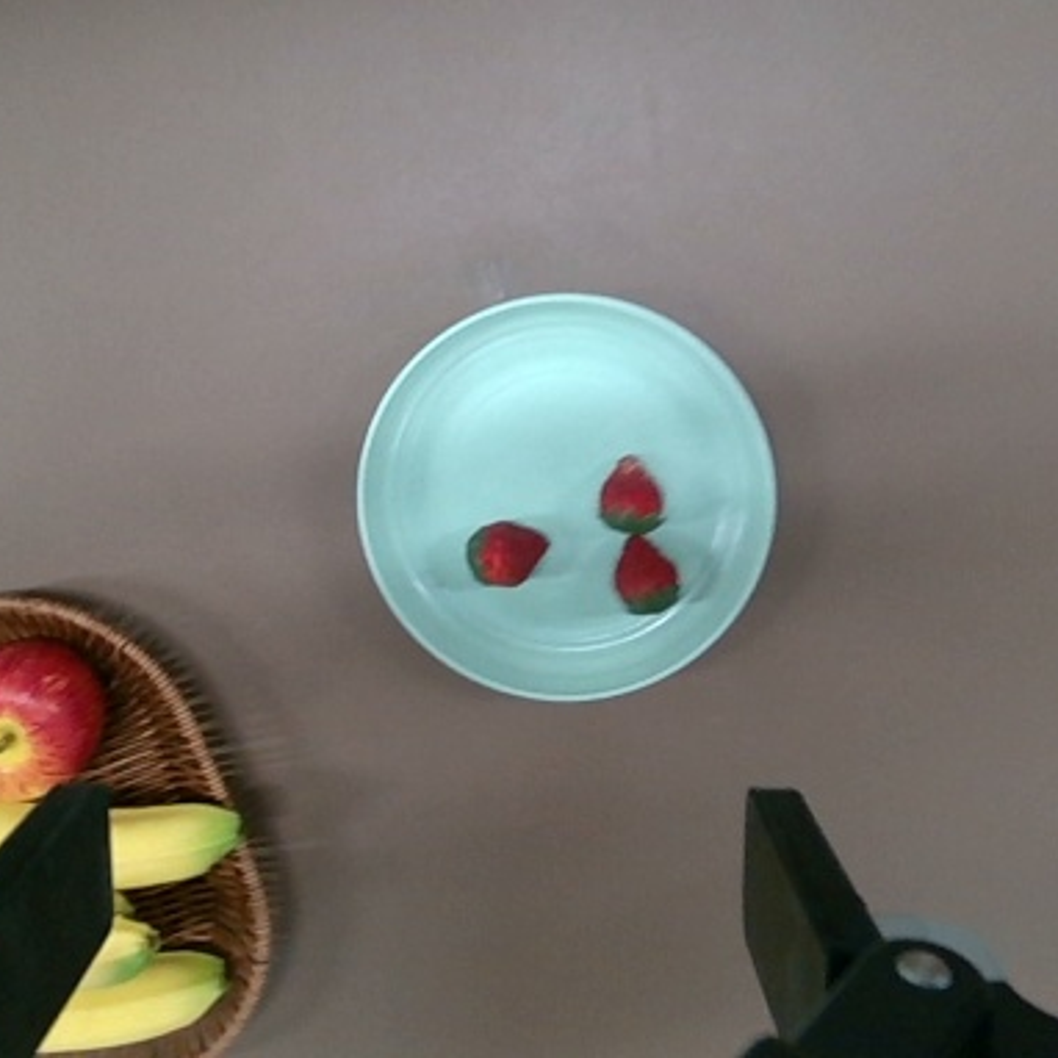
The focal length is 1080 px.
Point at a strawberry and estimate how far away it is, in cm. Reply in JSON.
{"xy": [646, 580], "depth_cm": 50.9}
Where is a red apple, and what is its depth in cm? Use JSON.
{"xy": [20, 713], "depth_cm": 50.2}
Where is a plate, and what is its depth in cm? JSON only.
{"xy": [519, 408], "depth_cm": 52.7}
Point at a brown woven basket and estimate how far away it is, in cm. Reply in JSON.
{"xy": [162, 754], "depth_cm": 55.8}
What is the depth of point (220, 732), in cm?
56.7
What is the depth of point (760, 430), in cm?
49.7
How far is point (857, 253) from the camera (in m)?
0.508
